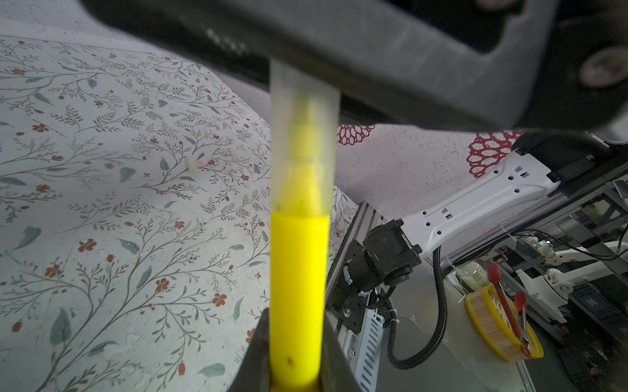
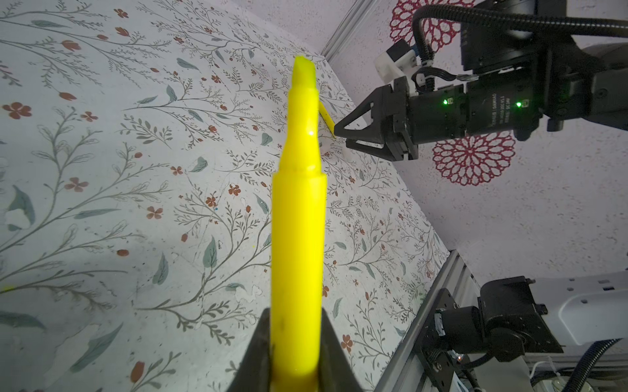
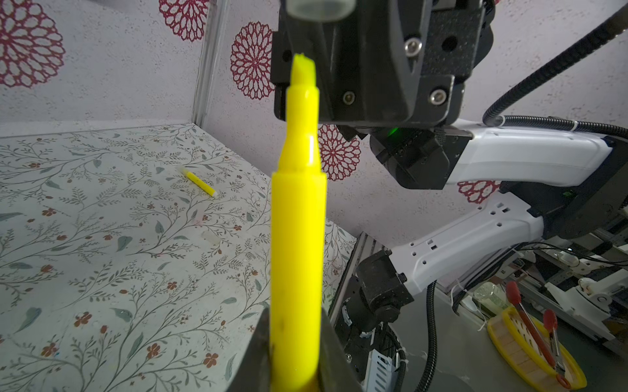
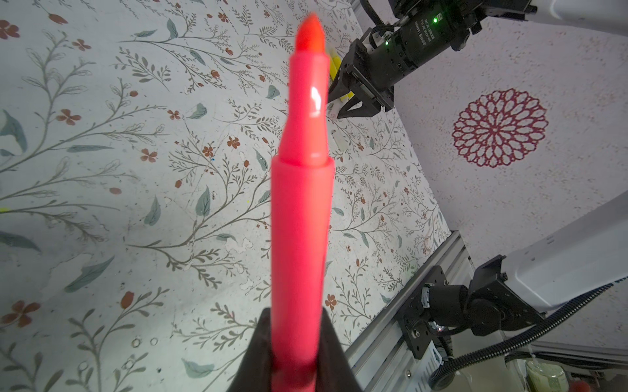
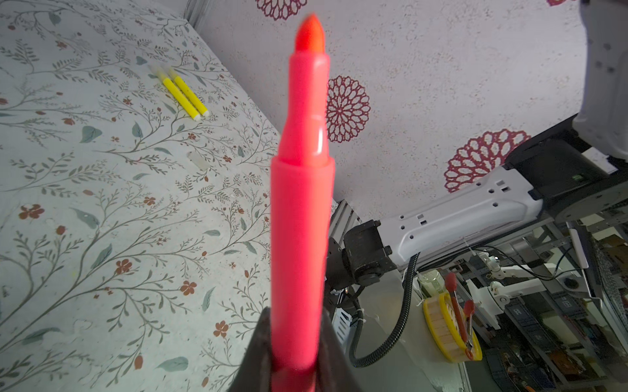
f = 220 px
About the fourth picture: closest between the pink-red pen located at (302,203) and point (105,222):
the pink-red pen located at (302,203)
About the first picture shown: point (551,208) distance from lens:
0.49 m
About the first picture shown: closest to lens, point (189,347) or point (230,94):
point (189,347)
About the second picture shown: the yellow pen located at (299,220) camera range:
0.06 m
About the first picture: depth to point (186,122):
0.50 m
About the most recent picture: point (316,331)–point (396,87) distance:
0.63 m
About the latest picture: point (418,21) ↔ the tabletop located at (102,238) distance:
0.70 m
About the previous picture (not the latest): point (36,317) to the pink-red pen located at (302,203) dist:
0.21 m
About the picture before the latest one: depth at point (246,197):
0.26 m
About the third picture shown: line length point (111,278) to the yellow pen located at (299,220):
0.40 m
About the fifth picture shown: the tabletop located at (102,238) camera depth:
0.25 m
